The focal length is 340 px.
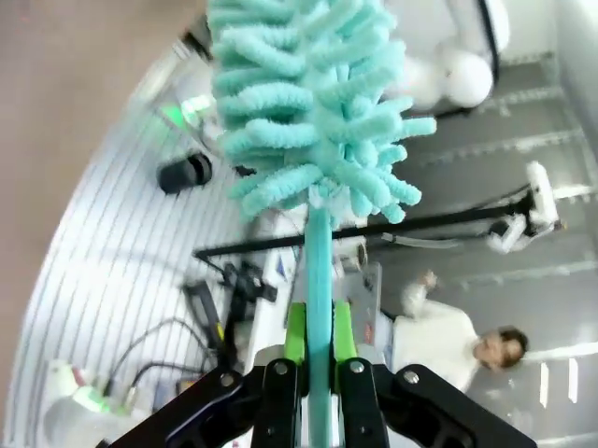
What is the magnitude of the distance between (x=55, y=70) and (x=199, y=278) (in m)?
0.55

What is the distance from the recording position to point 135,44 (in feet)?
1.69

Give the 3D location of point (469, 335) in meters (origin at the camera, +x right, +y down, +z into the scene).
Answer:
(0.839, 0.527, 1.479)

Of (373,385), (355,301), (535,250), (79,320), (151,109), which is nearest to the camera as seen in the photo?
(373,385)

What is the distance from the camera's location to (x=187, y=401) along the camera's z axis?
0.08 metres

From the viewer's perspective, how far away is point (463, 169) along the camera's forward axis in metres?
2.80

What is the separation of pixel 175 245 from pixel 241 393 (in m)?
0.69

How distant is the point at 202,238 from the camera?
2.651 feet

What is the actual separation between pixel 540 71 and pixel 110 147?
3.89 metres

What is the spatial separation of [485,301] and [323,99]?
263.3 centimetres

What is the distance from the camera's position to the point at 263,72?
4.04 inches

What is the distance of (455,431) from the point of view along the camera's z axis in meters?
0.07

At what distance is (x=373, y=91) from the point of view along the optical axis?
0.340 feet

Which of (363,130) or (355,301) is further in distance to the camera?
(355,301)

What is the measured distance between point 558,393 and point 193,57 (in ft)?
9.09

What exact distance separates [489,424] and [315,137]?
0.10m

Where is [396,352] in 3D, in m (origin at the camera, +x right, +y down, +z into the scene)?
(0.487, 0.621, 1.587)

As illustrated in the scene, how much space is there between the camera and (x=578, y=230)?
204.5 cm

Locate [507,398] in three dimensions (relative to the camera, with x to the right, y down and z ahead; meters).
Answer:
(1.465, 1.191, 1.861)

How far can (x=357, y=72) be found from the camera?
0.11 metres

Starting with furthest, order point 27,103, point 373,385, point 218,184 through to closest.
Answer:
1. point 218,184
2. point 27,103
3. point 373,385

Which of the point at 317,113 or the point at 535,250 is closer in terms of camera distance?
the point at 317,113
